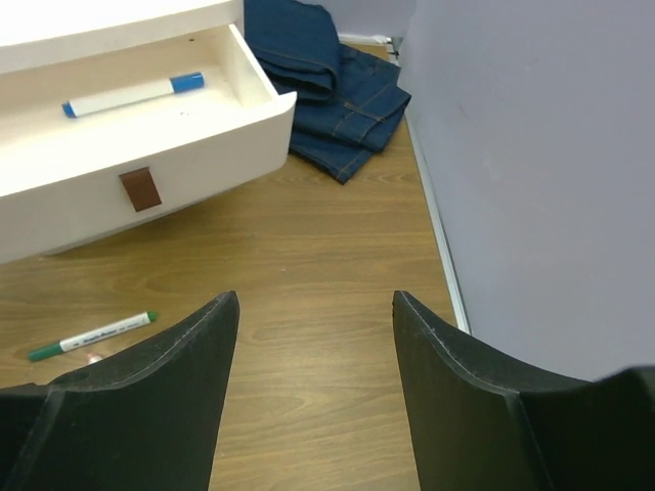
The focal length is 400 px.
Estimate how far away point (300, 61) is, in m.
0.573
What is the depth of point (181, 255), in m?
0.477
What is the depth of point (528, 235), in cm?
45.1
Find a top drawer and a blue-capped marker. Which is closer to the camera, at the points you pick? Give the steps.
Top drawer: pixel (153, 152), depth ~ 27.2 cm
Blue-capped marker: pixel (133, 95), depth ~ 36.4 cm
Compare the depths: 27.2 < 36.4
Closer: top drawer
